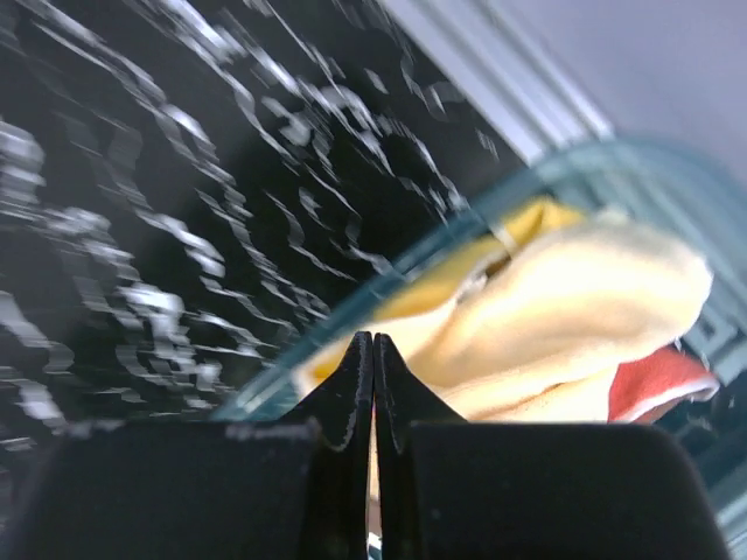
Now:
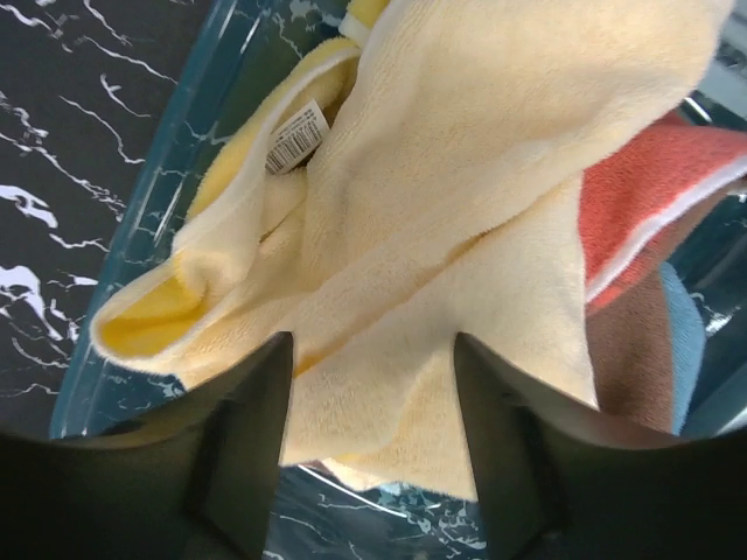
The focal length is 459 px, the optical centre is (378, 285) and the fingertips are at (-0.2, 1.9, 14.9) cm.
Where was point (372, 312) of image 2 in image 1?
[490, 410]
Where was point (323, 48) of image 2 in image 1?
[489, 244]
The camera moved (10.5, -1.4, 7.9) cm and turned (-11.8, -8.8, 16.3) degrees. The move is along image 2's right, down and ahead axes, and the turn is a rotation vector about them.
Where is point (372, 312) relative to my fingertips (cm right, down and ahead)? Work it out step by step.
Match in image 1: (490, 410)
Lens distortion: small
Without the rotation = (490, 410) rotated by (11.8, 8.8, -16.3) degrees = (582, 271)
Parallax in x = 582 - 372 = 210 px
Pixels from centre = 582 - 378 = 204 px
Depth = (focal length * move right - pixels from centre * move ahead) / parallax = (459 * 10.5 - 204 * 7.9) / 210 = (4819.5 - 1611.6) / 210 = 3207.9 / 210 = 15.3 cm
Right of the camera = (x - centre x) * depth / focal length = (372 - 378) * 15.3 / 459 = -0.2 cm
Down from the camera = (y - centre y) * depth / focal length = (312 - 285) * 15.3 / 459 = 0.9 cm
Offset = (right, down, depth) - fingertips = (-0.2, 0.9, 15.3) - (-0.2, 1.9, 14.9) = (0.0, -1.0, 0.4) cm
Between the fingers? maybe
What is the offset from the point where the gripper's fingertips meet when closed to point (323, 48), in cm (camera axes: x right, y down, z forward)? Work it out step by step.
Match in image 1: (489, 244)
Lens distortion: small
Without the rotation = (489, 244) rotated by (11.8, 8.8, -16.3) degrees = (542, 98)
Parallax in x = 542 - 323 = 219 px
Pixels from centre = 542 - 378 = 164 px
Depth = (focal length * move right - pixels from centre * move ahead) / parallax = (459 * 10.5 - 164 * 7.9) / 219 = (4819.5 - 1295.6) / 219 = 3523.9 / 219 = 16.1 cm
Right of the camera = (x - centre x) * depth / focal length = (323 - 378) * 16.1 / 459 = -1.9 cm
Down from the camera = (y - centre y) * depth / focal length = (48 - 285) * 16.1 / 459 = -8.3 cm
Offset = (right, down, depth) - fingertips = (-1.9, -8.3, 16.1) - (-0.2, 1.9, 14.9) = (-1.7, -10.2, 1.2) cm
Between the fingers? no
